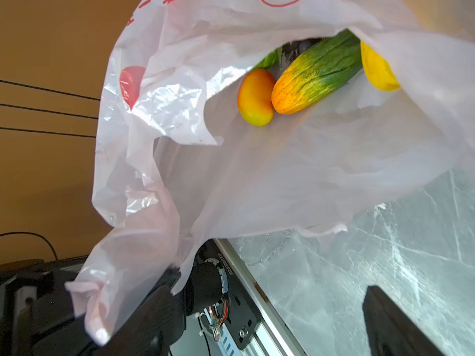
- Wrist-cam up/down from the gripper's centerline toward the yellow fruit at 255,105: up
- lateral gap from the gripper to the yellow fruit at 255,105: 2.4 centimetres to the left
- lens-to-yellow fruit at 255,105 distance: 28.8 centimetres
